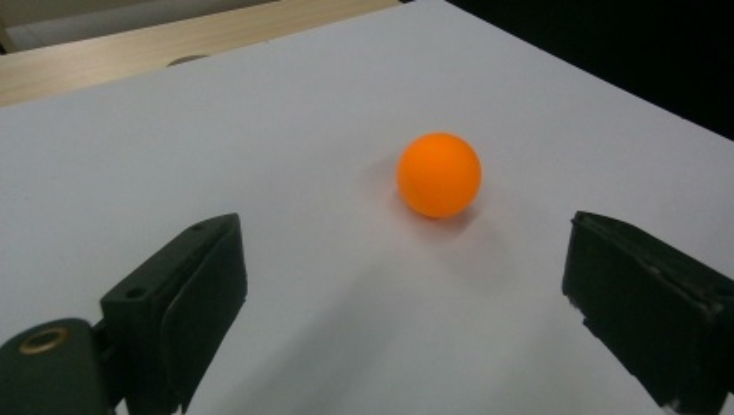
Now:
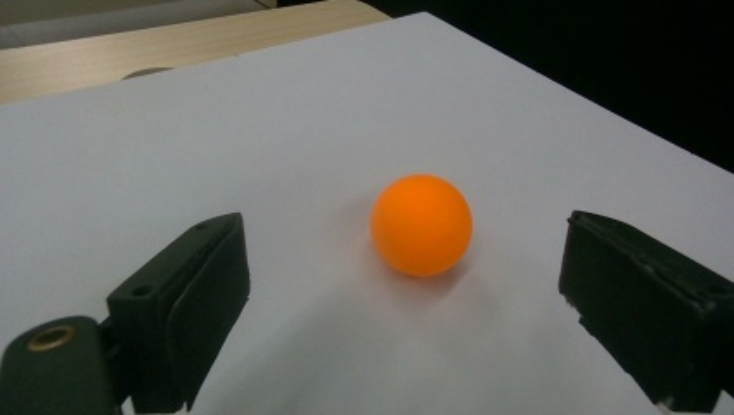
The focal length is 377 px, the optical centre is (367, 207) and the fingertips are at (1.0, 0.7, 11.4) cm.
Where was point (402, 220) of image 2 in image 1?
[424, 170]
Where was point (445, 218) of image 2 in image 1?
[459, 169]
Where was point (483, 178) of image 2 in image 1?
[492, 142]
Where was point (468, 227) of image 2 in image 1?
[478, 176]
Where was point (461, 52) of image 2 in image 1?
[470, 33]
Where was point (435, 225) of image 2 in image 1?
[451, 172]
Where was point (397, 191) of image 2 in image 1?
[419, 147]
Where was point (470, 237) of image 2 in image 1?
[479, 184]
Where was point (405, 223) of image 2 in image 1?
[426, 172]
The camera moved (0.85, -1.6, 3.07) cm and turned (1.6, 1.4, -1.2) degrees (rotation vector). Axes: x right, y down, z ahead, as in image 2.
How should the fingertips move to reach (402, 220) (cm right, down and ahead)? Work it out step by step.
In image 1: (424, 170)
Lens distortion: small
Corrected for the turn = (424, 170) rotated by (-1.6, -1.4, 1.2) degrees = (415, 182)
Shift in y = 182 - 220 = -38 px
Pixels from centre = 182 - 207 = -25 px
Depth = (focal length * move down - pixels from centre * move ahead) / shift = (377 * (-1.6) - (-25) * 3.07) / (-38) = (-603.2 - (-76.75)) / (-38) = -526.45 / (-38) = 13.9 cm
Right of the camera = (x - centre x) * depth / focal length = (402 - 367) * 13.9 / 377 = 1.3 cm
Down from the camera = (y - centre y) * depth / focal length = (220 - 207) * 13.9 / 377 = 0.5 cm
From the fingertips = (right, down, depth) - fingertips = (1.3, 0.5, 13.9) - (1.0, 0.7, 11.4) = (0.3, -0.2, 2.5) cm
Between the fingers? no
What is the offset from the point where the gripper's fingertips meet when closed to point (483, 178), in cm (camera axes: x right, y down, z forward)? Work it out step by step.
In image 1: (492, 142)
Lens distortion: small
Corrected for the turn = (492, 142) rotated by (-1.6, -1.4, 1.2) degrees = (483, 156)
Shift in y = 156 - 178 = -22 px
Pixels from centre = 156 - 207 = -51 px
Depth = (focal length * move down - pixels from centre * move ahead) / shift = (377 * (-1.6) - (-51) * 3.07) / (-22) = (-603.2 - (-156.57)) / (-22) = -446.63 / (-22) = 20.3 cm
Right of the camera = (x - centre x) * depth / focal length = (483 - 367) * 20.3 / 377 = 6.2 cm
Down from the camera = (y - centre y) * depth / focal length = (178 - 207) * 20.3 / 377 = -1.6 cm
From the fingertips = (right, down, depth) - fingertips = (6.2, -1.6, 20.3) - (1.0, 0.7, 11.4) = (5.2, -2.3, 8.9) cm
Between the fingers? no
